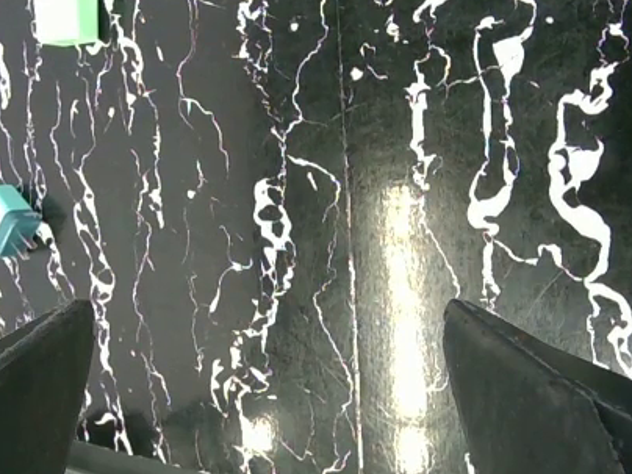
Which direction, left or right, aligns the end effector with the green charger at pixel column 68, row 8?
The green charger at pixel column 68, row 8? left.

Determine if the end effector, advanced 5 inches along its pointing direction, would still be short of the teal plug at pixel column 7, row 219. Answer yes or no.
yes

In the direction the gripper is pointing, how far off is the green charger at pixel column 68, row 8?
I'd say 30.3 centimeters.

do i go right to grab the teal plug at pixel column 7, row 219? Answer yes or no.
no

